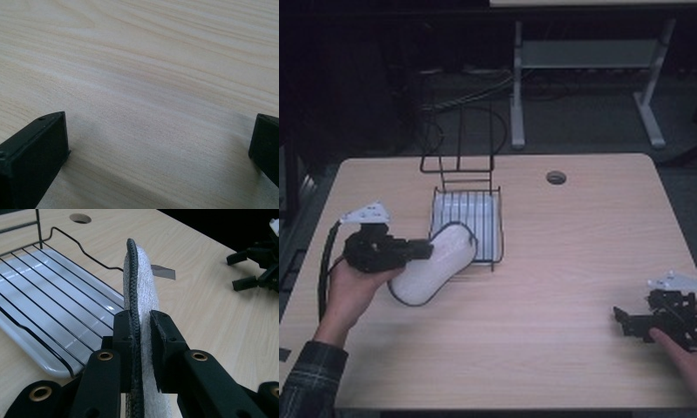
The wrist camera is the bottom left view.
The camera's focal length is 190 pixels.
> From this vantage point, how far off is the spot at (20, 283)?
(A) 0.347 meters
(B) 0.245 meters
B
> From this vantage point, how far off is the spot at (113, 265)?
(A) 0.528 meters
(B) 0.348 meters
B
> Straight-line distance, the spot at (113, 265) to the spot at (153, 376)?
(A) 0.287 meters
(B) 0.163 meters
A
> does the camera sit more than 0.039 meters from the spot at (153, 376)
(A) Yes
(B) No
A
